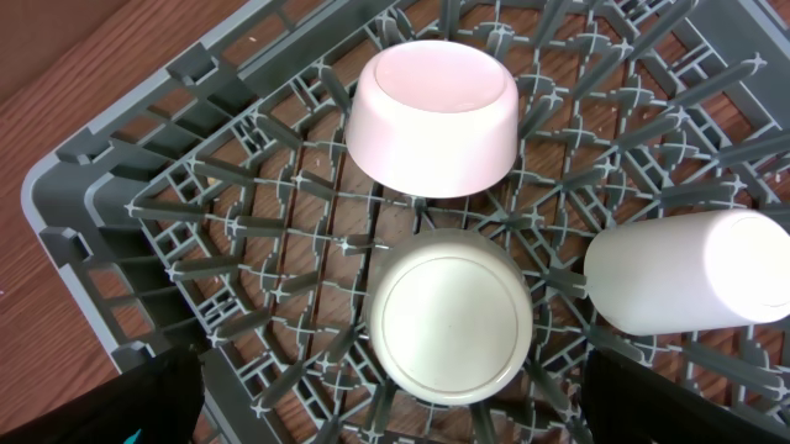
In the image, going from the pinkish bowl near (432, 117) to the grey dish rack near (112, 210), is the direction up or down?
=> down
Is the pinkish bowl near (432, 117) to the right of the grey dish rack near (112, 210) or to the left of it, in the image?
=> right
width of the pinkish bowl near (432, 117) less than 6 in? True or false?
=> true
Relative to the pinkish bowl near (432, 117), is the grey dish rack near (112, 210) farther from or closer to the camera?
=> farther
